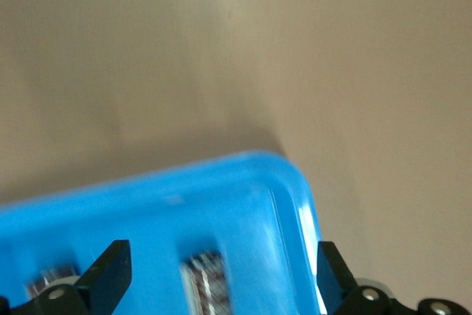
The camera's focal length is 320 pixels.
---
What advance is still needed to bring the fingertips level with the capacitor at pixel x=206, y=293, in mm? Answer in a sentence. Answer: The approach depth from the fingertips to the capacitor at pixel x=206, y=293 is about 61 millimetres.
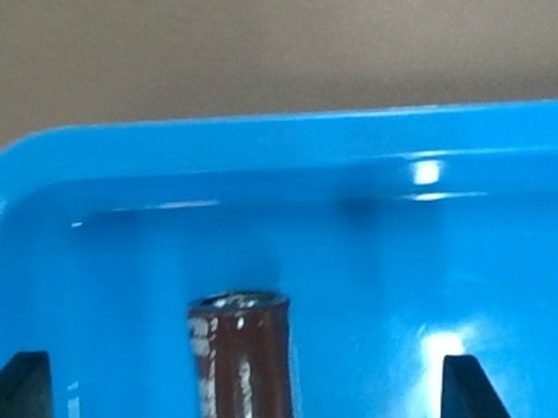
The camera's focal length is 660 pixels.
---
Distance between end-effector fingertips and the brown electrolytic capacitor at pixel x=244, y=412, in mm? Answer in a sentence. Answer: The distance from the fingertips to the brown electrolytic capacitor at pixel x=244, y=412 is 17 millimetres.
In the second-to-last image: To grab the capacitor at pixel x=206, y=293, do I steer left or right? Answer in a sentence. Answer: The capacitor at pixel x=206, y=293 lies to the gripper's left.
